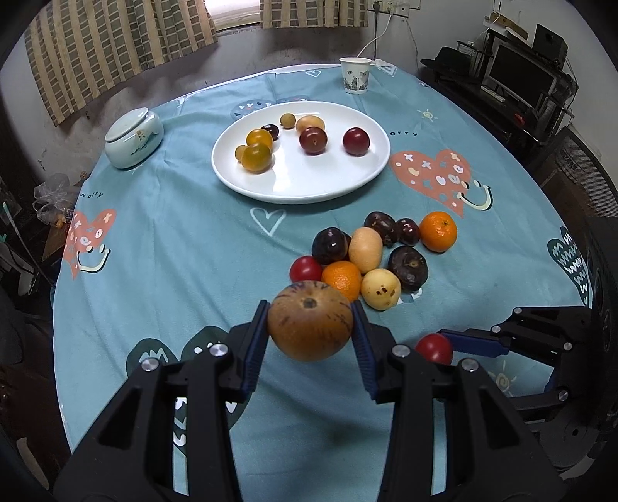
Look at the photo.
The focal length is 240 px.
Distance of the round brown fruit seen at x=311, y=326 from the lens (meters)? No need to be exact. About 0.10 meters
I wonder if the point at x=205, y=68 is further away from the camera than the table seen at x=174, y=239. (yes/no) Yes
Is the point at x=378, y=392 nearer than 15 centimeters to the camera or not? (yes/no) Yes
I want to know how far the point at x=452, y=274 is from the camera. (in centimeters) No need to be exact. About 23 centimeters
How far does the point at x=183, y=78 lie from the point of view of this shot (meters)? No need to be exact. About 0.76 meters
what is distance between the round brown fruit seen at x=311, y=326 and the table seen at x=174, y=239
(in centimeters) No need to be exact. About 24 centimeters
